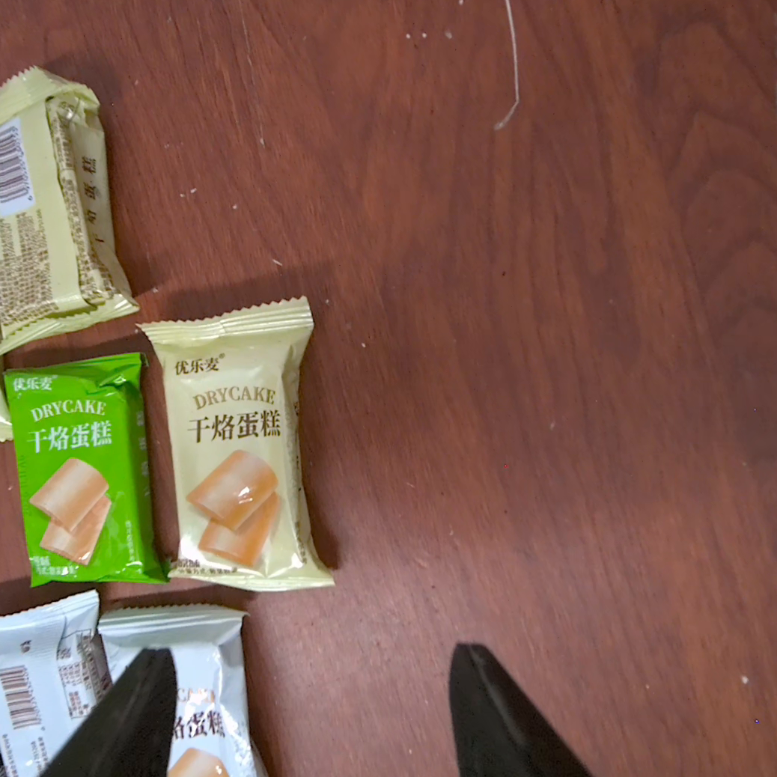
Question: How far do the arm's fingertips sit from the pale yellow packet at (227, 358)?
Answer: 89 millimeters

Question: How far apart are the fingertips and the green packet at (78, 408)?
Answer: 115 millimeters

